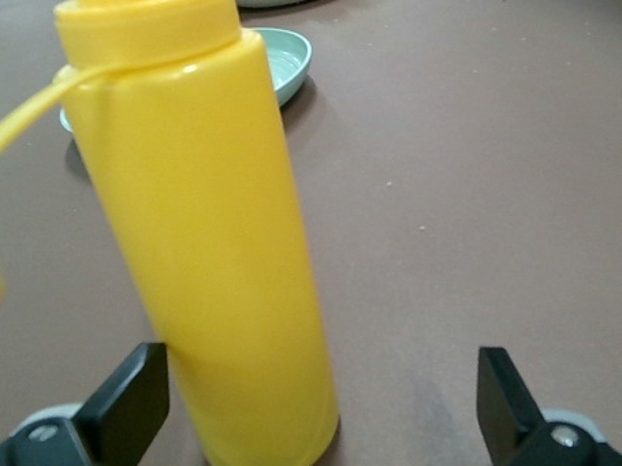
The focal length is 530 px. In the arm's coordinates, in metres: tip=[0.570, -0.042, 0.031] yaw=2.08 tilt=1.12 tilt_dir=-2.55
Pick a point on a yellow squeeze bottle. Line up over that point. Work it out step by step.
Yellow squeeze bottle: pixel (203, 245)
Going straight down, the gripper lands at: (328, 357)
Offset right in the image ≈ -0.012 m
Offset up in the image ≈ -0.020 m, after correcting for the viewing angle (in raw pixels, the point is above the landing spot)
Image right, in the arm's axes = (cos(yaw), sin(yaw)) = (cos(2.08), sin(2.08)) = (-0.487, 0.873)
Image up, in the arm's axes = (-sin(yaw), cos(yaw)) = (-0.873, -0.487)
Move = offset right × image right + offset up × image up = -0.012 × (-0.487, 0.873) + (-0.020) × (-0.873, -0.487) = (0.023, -0.001) m
Target = tip + move = (0.570, -0.042) + (0.023, -0.001) = (0.593, -0.043) m
Distance to move = √(0.023² + (-0.001)²) = 0.023 m
Lined up before the move (within 0.02 m)? 0.023 ≥ 0.02, so no
